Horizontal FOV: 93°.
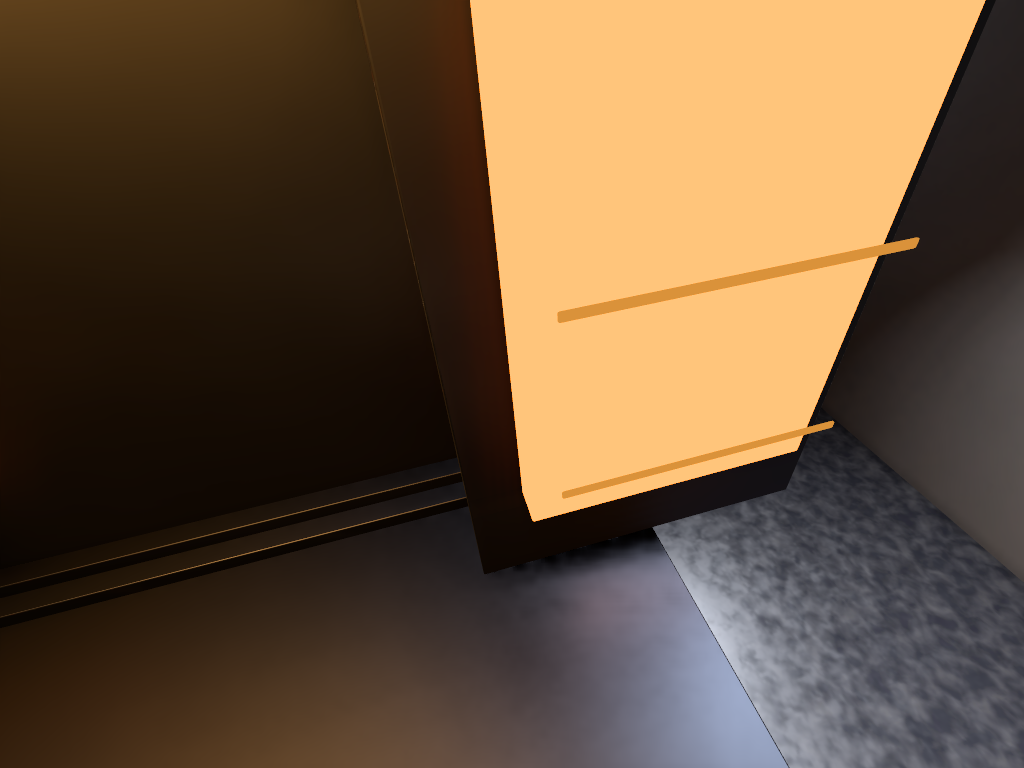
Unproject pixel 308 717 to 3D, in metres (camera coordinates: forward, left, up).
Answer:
(0.506, 0.211, -0.346)

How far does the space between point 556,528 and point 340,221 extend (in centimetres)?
41.7

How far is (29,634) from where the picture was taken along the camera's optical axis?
0.601m

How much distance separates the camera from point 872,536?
1534 millimetres

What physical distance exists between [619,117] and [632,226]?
69 mm

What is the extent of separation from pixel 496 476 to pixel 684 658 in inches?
11.07

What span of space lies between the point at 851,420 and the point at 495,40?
2.090 meters

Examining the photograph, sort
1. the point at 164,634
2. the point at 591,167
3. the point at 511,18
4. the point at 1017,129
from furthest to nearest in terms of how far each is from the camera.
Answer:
1. the point at 1017,129
2. the point at 164,634
3. the point at 591,167
4. the point at 511,18

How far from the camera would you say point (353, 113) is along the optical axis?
16.85 inches

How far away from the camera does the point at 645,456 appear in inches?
19.02

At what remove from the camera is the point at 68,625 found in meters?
0.606

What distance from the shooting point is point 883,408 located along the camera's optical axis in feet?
5.600

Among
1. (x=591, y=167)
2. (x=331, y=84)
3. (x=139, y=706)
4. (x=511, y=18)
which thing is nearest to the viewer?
(x=511, y=18)

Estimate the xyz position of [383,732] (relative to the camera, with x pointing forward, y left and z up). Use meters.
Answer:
(0.490, 0.129, -0.350)

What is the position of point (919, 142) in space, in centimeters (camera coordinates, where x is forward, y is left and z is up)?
(34.4, -28.8, 17.1)

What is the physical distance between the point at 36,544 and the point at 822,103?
3.093ft

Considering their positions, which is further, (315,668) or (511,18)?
(315,668)

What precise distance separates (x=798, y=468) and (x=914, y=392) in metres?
0.427

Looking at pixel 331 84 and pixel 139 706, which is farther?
pixel 139 706

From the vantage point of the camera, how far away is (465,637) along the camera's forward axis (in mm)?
556

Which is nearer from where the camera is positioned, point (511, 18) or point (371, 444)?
point (511, 18)

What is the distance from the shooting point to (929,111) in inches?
13.05

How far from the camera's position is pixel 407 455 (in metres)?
0.690
